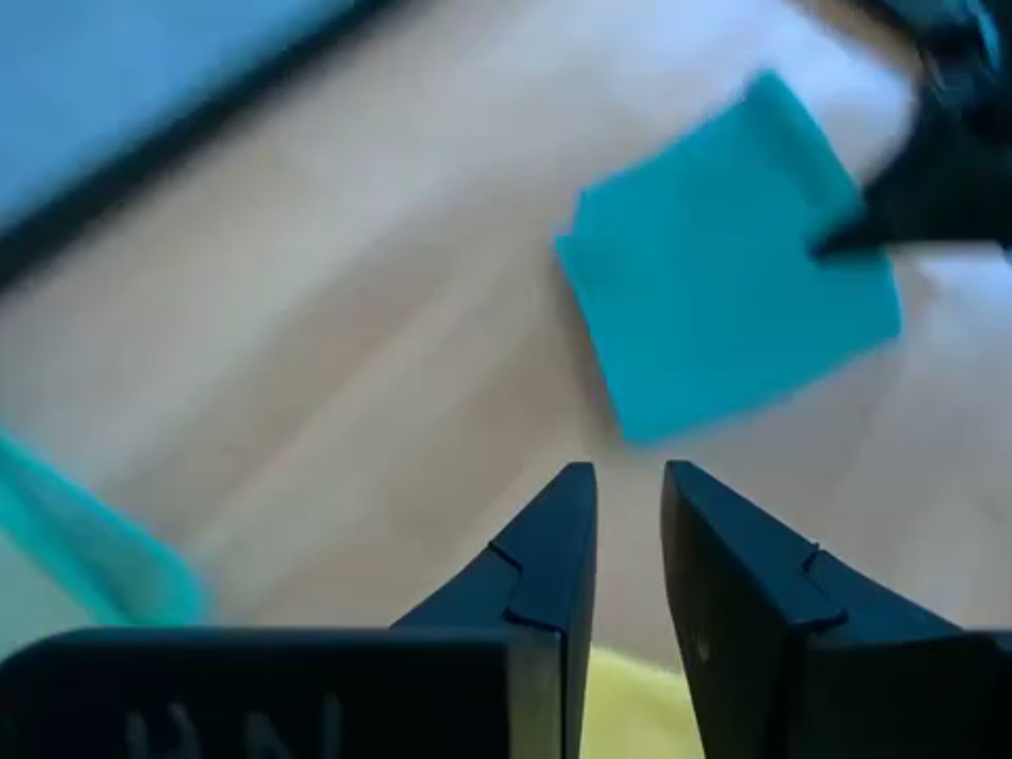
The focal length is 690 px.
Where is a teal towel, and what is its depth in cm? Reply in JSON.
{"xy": [722, 319], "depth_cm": 34.0}
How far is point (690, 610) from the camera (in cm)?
8.6
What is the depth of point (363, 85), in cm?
40.7
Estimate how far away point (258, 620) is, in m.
0.294
